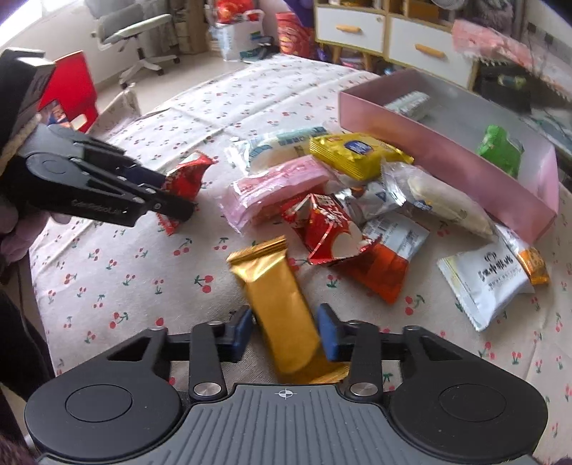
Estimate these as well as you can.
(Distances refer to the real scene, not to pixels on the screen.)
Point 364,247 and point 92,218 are 7 in apart.
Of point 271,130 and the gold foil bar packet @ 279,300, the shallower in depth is the gold foil bar packet @ 279,300.
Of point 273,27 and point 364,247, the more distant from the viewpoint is point 273,27.
